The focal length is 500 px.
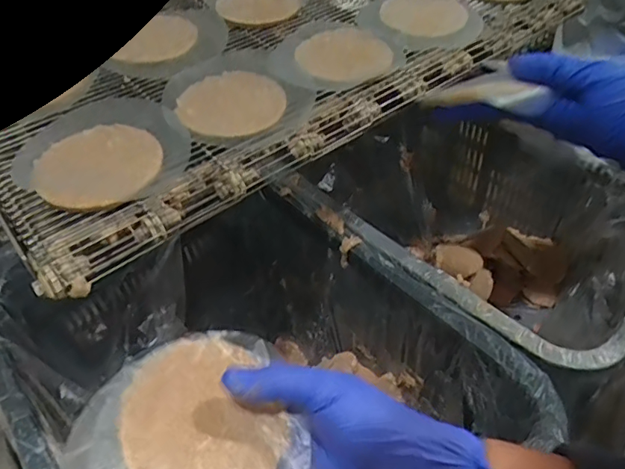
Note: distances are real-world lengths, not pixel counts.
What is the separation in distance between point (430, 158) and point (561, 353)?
1.540 feet

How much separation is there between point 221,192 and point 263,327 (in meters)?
0.40

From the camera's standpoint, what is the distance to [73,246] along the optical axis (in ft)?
1.07

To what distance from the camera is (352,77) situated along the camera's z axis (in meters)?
0.43

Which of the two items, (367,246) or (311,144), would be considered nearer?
(311,144)

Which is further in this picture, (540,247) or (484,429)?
(540,247)

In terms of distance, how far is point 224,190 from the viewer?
362 millimetres

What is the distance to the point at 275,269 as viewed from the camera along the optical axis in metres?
0.67

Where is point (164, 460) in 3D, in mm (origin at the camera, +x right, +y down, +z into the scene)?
(-76, 117, 258)

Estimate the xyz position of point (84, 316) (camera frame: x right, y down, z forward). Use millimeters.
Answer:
(-303, 109, 663)

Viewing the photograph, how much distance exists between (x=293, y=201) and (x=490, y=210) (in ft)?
1.35

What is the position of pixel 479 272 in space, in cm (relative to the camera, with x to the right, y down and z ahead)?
(21.9, 5.0, 65.4)

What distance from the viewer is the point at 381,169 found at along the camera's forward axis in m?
0.84

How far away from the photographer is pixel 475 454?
264 mm

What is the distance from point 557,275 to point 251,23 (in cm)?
59.4

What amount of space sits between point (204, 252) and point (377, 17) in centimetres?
40.1

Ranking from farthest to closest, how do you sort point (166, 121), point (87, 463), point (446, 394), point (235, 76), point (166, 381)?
point (446, 394)
point (235, 76)
point (166, 121)
point (166, 381)
point (87, 463)

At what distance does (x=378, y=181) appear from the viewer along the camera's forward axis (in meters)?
0.84

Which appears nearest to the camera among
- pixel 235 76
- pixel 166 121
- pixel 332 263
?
pixel 166 121

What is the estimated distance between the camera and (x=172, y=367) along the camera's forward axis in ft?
0.95

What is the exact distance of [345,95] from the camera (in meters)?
0.43

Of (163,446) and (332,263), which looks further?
(332,263)

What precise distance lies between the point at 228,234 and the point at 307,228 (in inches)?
7.08
